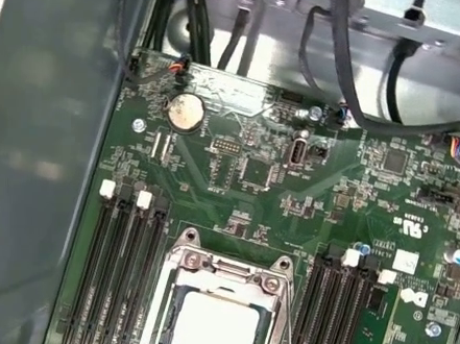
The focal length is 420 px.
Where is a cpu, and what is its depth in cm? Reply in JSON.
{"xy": [214, 330], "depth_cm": 22.7}
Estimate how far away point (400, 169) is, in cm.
23.5
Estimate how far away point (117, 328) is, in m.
0.235
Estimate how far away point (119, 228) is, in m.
0.233
